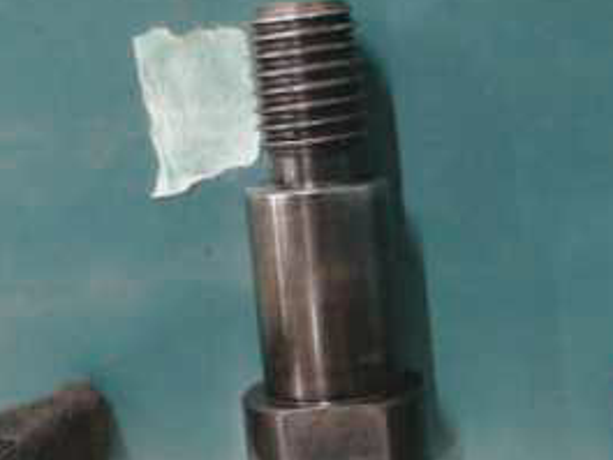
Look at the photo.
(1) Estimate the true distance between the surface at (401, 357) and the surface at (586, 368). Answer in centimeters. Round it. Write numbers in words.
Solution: Two centimetres
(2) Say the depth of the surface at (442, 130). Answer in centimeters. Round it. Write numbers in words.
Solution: Sixteen centimetres
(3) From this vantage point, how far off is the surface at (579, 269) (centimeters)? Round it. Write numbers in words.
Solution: Seventeen centimetres
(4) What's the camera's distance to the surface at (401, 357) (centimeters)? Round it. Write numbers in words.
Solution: Seventeen centimetres
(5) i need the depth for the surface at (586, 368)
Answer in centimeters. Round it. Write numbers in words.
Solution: Seventeen centimetres
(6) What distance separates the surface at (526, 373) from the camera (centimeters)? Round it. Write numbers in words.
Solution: Seventeen centimetres
